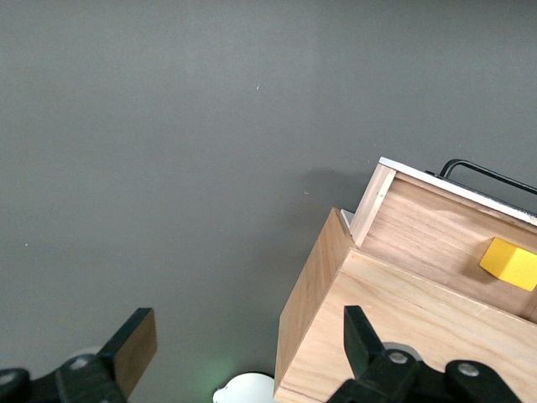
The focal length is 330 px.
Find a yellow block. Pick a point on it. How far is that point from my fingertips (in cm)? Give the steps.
Where the fingertips would meet: at (250, 328), depth ~ 16.4 cm
Yellow block: at (512, 264), depth ~ 42.8 cm
Ahead = object depth - fingertip depth = 42.8 - 16.4 = 26.4 cm
Right of the fingertips ~ 33.1 cm
Down from the fingertips ~ 1.6 cm
Total distance = sqrt(ahead**2 + right**2 + down**2) = sqrt(26.4**2 + 33.1**2 + 1.6**2) = 42.4 cm
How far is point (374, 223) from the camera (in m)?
0.476
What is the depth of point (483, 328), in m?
0.411
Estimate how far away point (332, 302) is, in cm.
42.3
